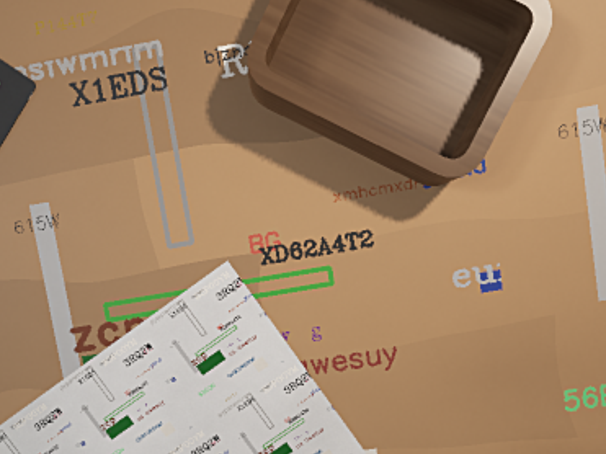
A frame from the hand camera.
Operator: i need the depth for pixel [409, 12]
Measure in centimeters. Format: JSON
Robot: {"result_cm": 23.3}
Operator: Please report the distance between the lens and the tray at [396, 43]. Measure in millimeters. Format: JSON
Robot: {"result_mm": 231}
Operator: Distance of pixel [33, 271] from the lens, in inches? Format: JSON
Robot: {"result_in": 8.3}
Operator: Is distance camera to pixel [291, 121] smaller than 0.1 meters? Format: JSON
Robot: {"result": false}
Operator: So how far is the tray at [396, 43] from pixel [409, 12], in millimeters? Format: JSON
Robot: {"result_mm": 15}
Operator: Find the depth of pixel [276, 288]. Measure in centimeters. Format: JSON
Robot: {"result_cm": 22.0}
